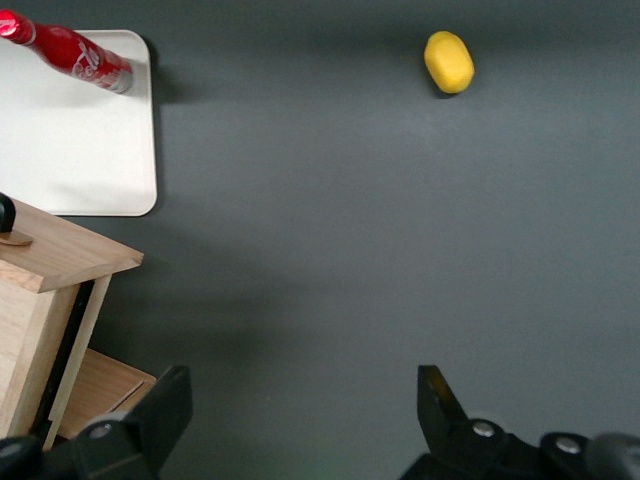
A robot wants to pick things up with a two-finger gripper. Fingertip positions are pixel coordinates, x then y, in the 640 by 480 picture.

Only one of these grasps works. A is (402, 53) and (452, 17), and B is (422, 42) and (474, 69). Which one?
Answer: B

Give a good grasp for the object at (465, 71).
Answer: [[418, 50], [473, 79]]

